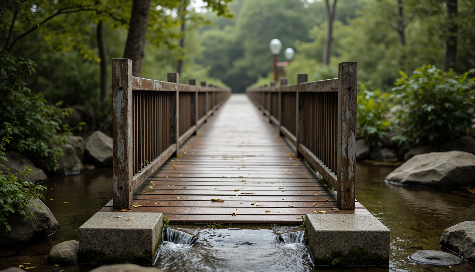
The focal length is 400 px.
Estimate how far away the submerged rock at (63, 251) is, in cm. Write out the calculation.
Edge pixels: (49, 251), (78, 251)
True size ≈ 22.9 cm
Size in the image = 78 − 49 = 29 px
Depth = focal length × true size ÷ size in the image = 400 × 22.9 ÷ 29 = 315.9 cm
